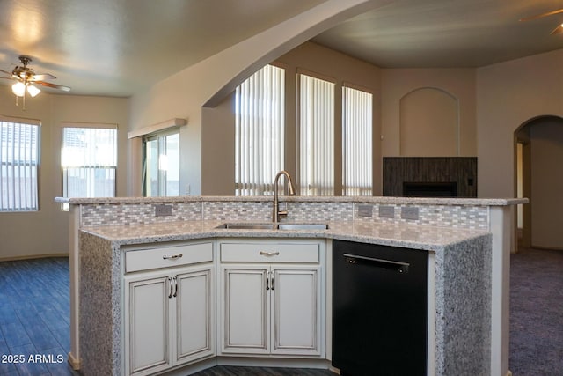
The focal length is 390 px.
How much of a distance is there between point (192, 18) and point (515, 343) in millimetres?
3634

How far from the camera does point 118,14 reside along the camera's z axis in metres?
3.37

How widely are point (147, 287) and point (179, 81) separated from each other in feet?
12.1

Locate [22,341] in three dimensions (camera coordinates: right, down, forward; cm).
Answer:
(-186, 110, 280)

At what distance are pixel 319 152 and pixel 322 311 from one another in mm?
3483

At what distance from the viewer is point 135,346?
6.64 feet

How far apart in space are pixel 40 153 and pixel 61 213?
1.02 m

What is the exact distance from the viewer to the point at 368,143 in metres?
6.38

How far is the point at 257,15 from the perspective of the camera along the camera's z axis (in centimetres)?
336

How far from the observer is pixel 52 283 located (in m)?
4.51

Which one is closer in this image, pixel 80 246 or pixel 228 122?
pixel 80 246

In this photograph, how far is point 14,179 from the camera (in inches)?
237

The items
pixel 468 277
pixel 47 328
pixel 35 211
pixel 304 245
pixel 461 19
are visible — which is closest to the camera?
pixel 468 277

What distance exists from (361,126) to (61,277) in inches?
187

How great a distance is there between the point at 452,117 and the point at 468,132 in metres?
0.37

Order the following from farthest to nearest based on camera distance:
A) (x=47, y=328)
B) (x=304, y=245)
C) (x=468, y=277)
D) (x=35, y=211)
(x=35, y=211) → (x=47, y=328) → (x=304, y=245) → (x=468, y=277)

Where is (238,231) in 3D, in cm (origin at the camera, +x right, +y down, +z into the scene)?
(-26, 26, 234)

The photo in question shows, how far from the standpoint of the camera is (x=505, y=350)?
7.02ft

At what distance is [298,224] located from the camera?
2779 millimetres

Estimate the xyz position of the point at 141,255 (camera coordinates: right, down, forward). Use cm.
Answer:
(-74, 36, 204)

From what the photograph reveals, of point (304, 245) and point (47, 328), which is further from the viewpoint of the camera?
point (47, 328)

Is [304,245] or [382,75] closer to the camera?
[304,245]

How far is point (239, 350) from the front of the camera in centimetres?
236
